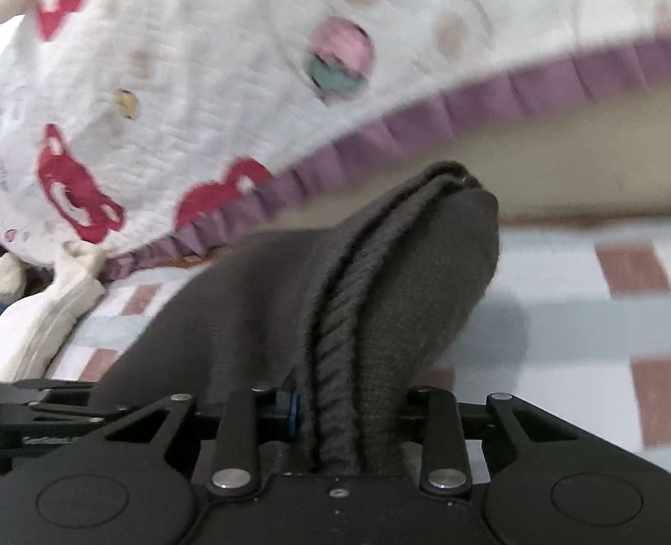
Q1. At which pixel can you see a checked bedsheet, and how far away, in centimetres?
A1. (589, 313), 24.5 cm

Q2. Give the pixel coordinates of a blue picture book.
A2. The camera can't see the blue picture book from here.

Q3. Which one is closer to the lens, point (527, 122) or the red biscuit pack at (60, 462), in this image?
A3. I can't find the red biscuit pack in this picture.

